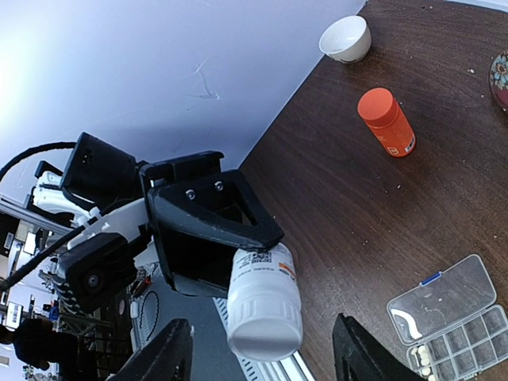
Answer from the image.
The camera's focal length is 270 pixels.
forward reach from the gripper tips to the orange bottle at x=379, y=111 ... 25.4cm
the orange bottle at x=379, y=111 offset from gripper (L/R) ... Right by 15.0cm
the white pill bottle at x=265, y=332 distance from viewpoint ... 9.0cm
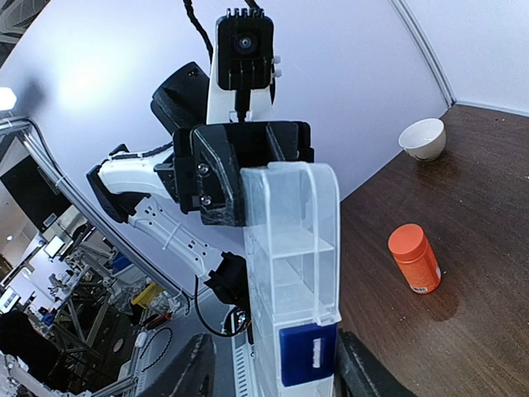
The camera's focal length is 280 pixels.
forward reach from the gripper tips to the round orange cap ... 21.4cm
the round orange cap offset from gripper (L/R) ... Right by 17.8cm
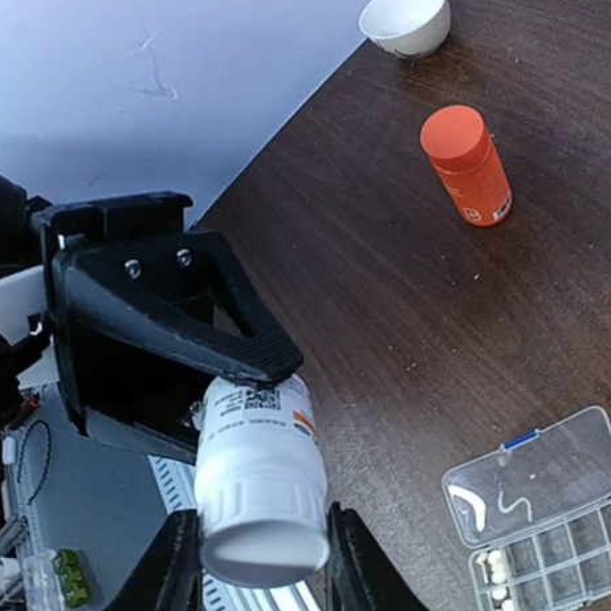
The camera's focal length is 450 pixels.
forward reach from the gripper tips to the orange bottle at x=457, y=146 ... 24.5cm
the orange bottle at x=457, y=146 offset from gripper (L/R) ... Right by 14.2cm
